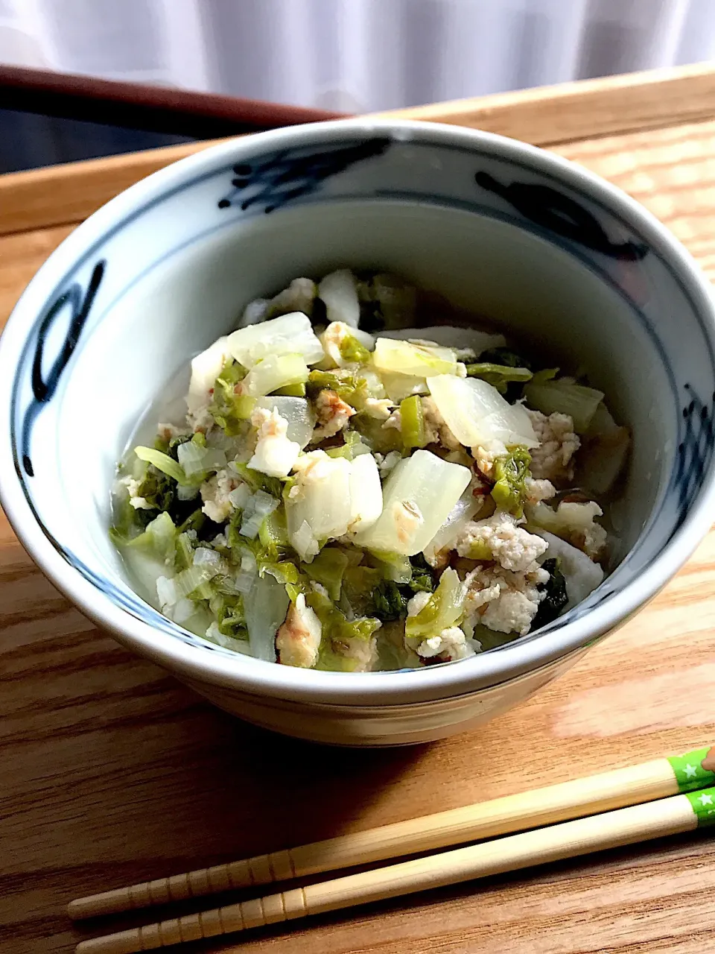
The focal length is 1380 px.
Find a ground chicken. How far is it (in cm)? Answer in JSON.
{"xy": [500, 542], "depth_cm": 24.4}
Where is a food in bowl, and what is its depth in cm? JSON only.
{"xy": [371, 487], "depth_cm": 24.5}
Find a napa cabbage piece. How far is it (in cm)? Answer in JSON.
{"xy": [415, 503], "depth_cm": 24.4}
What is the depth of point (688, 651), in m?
0.259
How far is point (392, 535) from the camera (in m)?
0.241
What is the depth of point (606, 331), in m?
0.263
